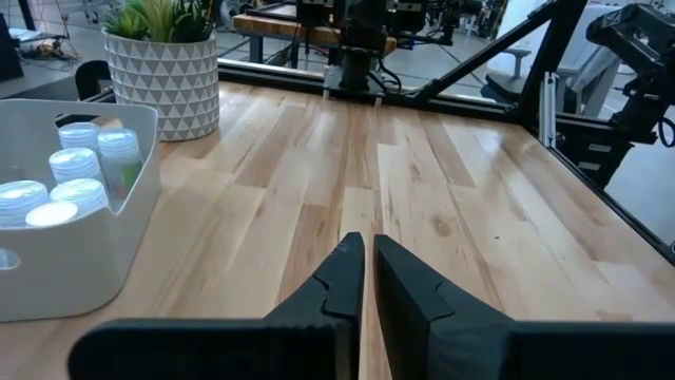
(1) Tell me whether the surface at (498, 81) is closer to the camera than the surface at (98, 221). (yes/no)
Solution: No.
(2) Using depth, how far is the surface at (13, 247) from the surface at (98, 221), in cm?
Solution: Around 4.3cm.
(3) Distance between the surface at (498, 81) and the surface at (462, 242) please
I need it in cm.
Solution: Around 228.6cm.
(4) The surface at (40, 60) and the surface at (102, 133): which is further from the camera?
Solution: The surface at (40, 60).
